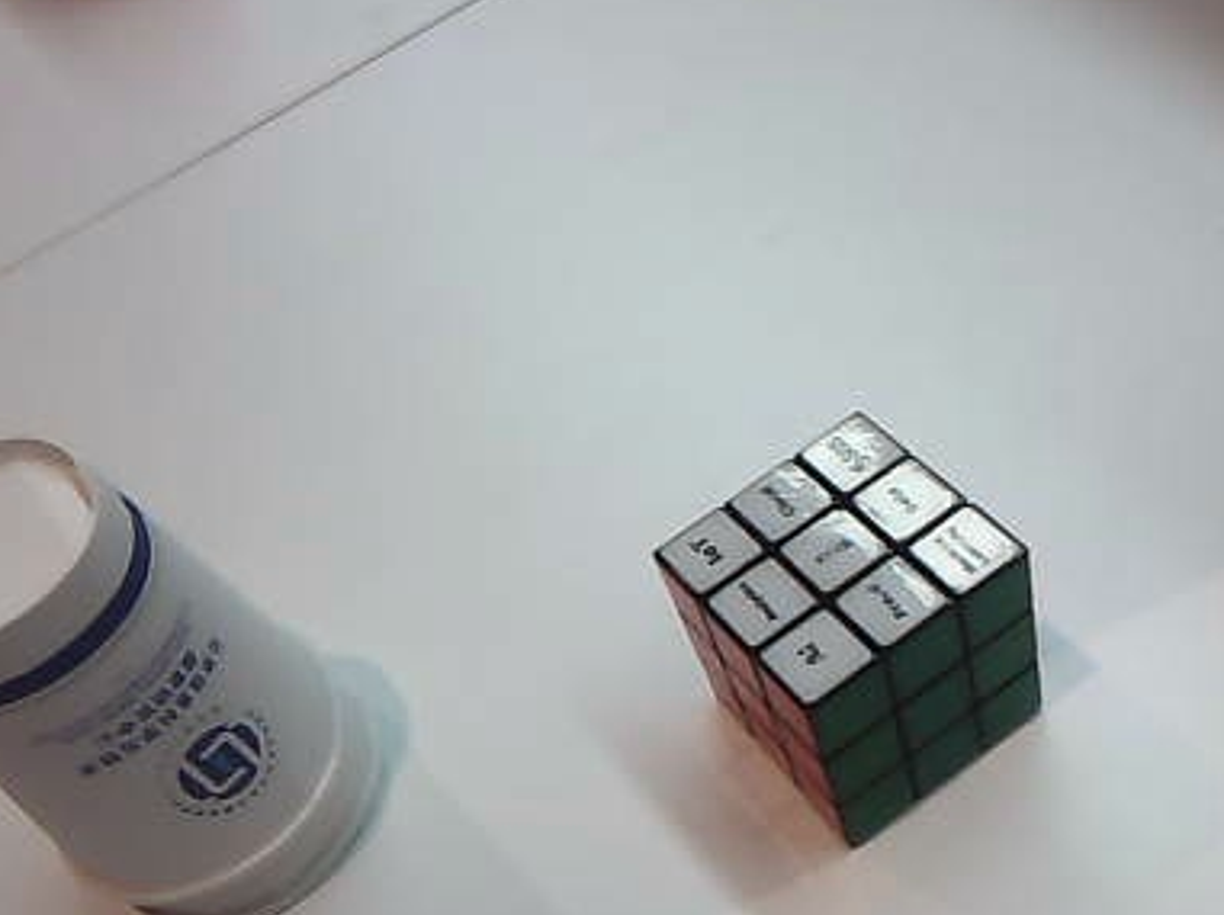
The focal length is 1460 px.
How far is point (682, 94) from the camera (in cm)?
48.8
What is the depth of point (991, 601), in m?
0.295
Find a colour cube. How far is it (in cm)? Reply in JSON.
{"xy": [852, 598], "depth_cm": 29.2}
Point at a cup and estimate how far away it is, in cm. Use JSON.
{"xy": [155, 720], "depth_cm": 29.4}
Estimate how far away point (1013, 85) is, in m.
0.459
